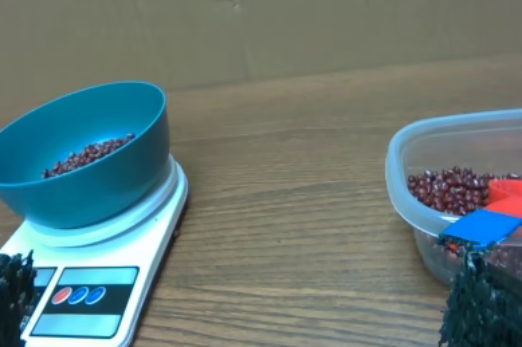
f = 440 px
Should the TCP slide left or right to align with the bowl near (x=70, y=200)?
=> left
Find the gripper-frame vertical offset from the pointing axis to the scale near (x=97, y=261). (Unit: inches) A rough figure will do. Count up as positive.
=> -7
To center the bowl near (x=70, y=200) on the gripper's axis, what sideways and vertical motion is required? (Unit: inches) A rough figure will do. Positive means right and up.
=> -5, -5
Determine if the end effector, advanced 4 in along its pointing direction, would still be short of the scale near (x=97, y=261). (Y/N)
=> Y
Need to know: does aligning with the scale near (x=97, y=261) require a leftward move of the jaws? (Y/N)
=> Y
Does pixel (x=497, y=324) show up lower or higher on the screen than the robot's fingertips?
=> lower
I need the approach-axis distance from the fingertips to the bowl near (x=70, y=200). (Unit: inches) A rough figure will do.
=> 8
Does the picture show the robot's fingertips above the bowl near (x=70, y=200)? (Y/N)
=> N
